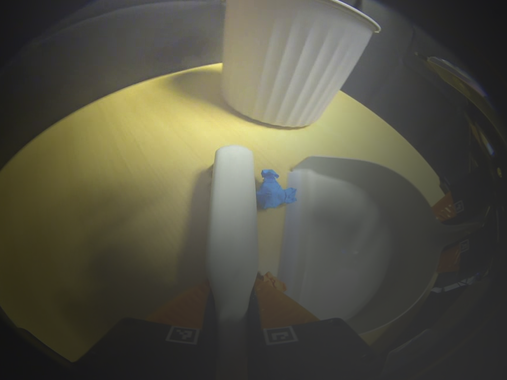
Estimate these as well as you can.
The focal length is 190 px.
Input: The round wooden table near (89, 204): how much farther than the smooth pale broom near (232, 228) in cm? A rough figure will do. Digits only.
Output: 4
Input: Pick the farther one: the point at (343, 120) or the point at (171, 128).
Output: point at (343, 120)
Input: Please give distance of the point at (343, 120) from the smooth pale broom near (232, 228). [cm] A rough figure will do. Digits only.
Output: 33
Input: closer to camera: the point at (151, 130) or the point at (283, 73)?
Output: point at (283, 73)
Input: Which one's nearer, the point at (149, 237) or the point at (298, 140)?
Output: point at (149, 237)
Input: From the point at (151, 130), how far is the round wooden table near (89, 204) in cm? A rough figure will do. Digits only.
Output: 14
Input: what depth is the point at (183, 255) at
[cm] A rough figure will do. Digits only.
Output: 15
